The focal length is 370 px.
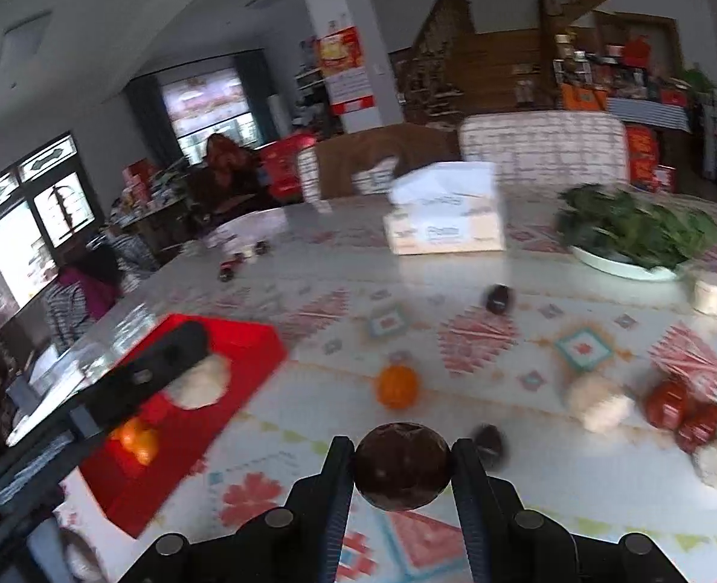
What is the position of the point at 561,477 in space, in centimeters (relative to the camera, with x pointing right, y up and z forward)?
(11.2, -10.1, 16.4)

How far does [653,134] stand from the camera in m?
1.473

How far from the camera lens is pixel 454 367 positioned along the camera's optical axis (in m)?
0.271

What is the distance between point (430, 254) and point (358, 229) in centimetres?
18.5

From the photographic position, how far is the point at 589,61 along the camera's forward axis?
195.8 cm

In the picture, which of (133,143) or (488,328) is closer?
(488,328)

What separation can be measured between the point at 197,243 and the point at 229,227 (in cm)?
9.9

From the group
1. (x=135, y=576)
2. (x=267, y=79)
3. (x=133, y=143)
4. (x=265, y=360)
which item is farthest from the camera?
(x=267, y=79)

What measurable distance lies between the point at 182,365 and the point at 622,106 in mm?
2823

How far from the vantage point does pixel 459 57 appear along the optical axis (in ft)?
11.003

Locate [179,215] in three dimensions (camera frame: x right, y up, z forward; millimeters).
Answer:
(-1882, 848, 3548)

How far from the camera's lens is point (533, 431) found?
19.9 cm

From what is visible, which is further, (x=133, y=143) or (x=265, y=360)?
(x=133, y=143)

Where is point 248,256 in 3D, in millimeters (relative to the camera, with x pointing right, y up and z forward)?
(-201, 68, 660)

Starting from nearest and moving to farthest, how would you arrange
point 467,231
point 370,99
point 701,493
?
point 701,493 → point 467,231 → point 370,99

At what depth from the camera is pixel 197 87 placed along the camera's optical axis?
484.8cm

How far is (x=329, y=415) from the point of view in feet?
0.874

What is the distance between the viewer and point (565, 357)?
242mm

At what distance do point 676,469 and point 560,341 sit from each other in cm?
13.8

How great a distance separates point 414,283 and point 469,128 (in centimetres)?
60.6

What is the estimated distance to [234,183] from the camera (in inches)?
137.53

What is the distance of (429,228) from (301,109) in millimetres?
2867

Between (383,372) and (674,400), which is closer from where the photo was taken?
(674,400)
